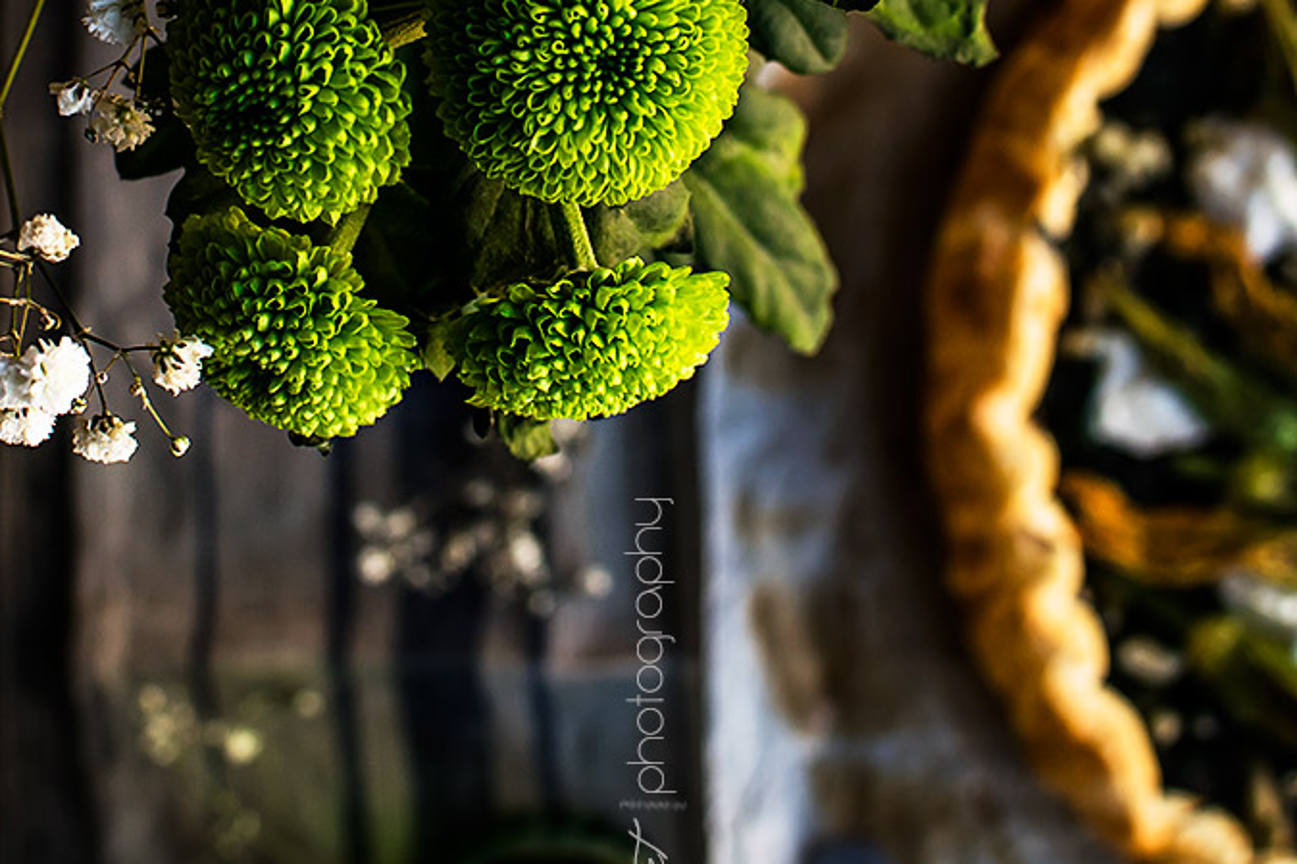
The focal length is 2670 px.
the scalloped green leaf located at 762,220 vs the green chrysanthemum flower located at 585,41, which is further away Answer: The scalloped green leaf.
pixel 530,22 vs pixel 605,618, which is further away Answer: Pixel 605,618.
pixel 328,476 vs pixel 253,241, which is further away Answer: Pixel 328,476.
